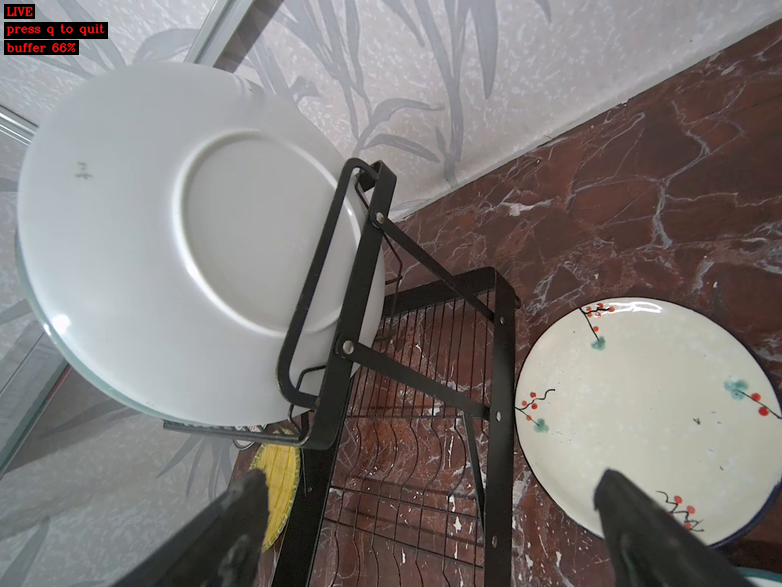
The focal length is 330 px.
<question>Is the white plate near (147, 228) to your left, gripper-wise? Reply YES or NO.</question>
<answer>YES</answer>
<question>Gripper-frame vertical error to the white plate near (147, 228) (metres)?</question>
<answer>up: 0.047</answer>
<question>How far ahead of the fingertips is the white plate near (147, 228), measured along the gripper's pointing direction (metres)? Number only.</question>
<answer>0.079</answer>
